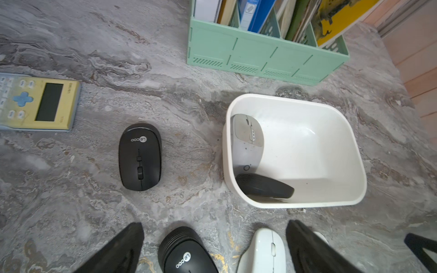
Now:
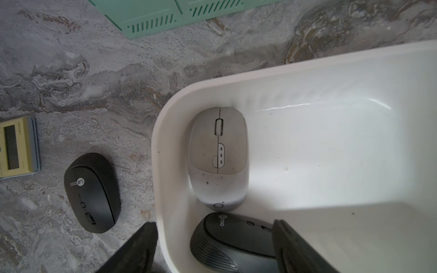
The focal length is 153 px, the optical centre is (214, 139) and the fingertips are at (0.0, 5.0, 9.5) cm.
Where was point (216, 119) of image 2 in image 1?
[246, 119]
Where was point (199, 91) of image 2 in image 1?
[250, 97]
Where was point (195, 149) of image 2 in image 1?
[238, 129]
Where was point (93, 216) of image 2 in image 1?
[144, 171]
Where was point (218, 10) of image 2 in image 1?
[243, 70]
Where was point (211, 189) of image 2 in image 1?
[247, 153]
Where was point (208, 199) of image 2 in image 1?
[243, 161]
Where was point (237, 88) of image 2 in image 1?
[261, 104]
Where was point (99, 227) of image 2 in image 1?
[144, 183]
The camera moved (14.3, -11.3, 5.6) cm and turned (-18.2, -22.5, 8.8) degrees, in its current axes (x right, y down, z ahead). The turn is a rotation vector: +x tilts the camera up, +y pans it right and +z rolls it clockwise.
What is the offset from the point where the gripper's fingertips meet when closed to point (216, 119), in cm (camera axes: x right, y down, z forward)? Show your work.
In image 1: (246, 119)
Lens distortion: small
Corrected for the turn = (246, 119) rotated by (18.2, 22.5, -8.8) degrees = (318, 43)
Disparity in x = 318 - 216 = 102 px
Pixels from centre = 318 - 214 = 104 px
Depth = (focal length * move right - pixels from centre * move ahead) / disparity = (153 * 14.3 - 104 * 5.6) / 102 = (2187.9 - 582.4) / 102 = 1605.5 / 102 = 15.7 cm
Right of the camera: about 0.2 cm
Down from the camera: about -1.9 cm
Offset = (right, down, depth) - fingertips = (0.2, -1.9, 15.7) - (0.0, 5.0, 9.5) = (0.2, -6.9, 6.2) cm
Between the fingers? no
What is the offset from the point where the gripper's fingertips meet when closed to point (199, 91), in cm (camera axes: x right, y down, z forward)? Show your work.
In image 1: (250, 97)
Lens distortion: small
Corrected for the turn = (250, 97) rotated by (18.2, 22.5, -8.8) degrees = (324, 7)
Disparity in x = 324 - 199 = 125 px
Pixels from centre = 324 - 214 = 110 px
Depth = (focal length * move right - pixels from centre * move ahead) / disparity = (153 * 14.3 - 110 * 5.6) / 125 = (2187.9 - 616) / 125 = 1571.9 / 125 = 12.6 cm
Right of the camera: about -1.2 cm
Down from the camera: about -3.7 cm
Offset = (right, down, depth) - fingertips = (-1.2, -3.7, 12.6) - (0.0, 5.0, 9.5) = (-1.2, -8.7, 3.1) cm
Between the fingers? no
